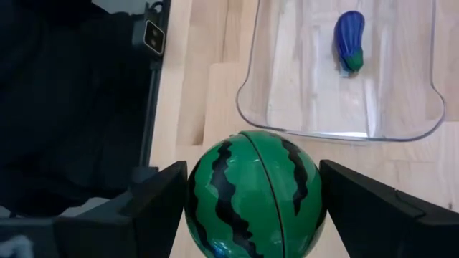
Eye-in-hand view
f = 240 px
> On which side of the gripper does the tupperware at (337, 79) appear in the picture, right or left?
right
> Left or right: which way does the melon at (256, 193) travel to reach the tupperware at (337, 79) in this shot?
right
> On the screen, to get to the tupperware at (337, 79), which vertical direction does the melon at (256, 193) need to take?
up
> Does a forward move of 30 centimetres take the gripper's fingertips past the tupperware at (337, 79)? Answer yes or no.
yes
> What is the depth of the melon at (256, 193) relative to the tupperware at (337, 79), as seen from the camera: farther or closer?
closer
